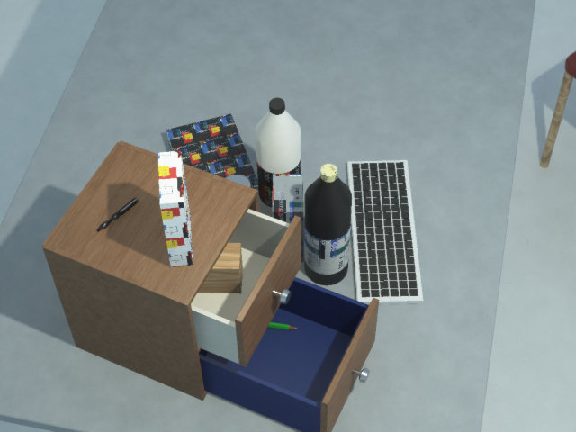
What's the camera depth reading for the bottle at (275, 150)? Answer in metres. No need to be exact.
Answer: 2.1m
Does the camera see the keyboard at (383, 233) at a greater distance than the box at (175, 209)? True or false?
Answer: true
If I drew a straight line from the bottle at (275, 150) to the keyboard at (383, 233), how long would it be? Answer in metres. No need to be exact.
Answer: 0.3m
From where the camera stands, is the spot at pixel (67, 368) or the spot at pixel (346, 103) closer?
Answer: the spot at pixel (67, 368)
